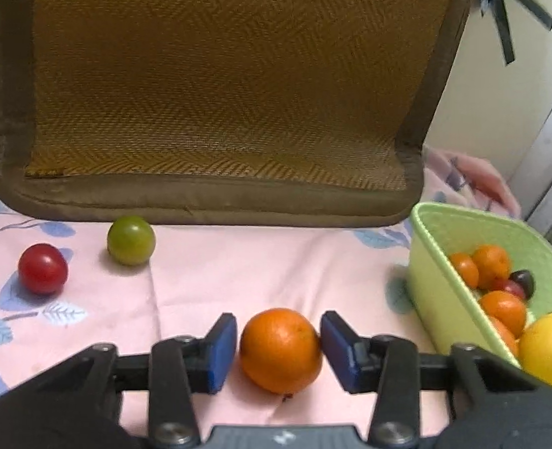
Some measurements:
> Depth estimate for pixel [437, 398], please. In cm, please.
~17.0 cm
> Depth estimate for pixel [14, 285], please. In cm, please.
~15.4 cm
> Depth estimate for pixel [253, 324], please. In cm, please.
~14.0 cm
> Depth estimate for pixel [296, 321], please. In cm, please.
~13.9 cm
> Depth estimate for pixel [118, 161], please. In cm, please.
~24.5 cm
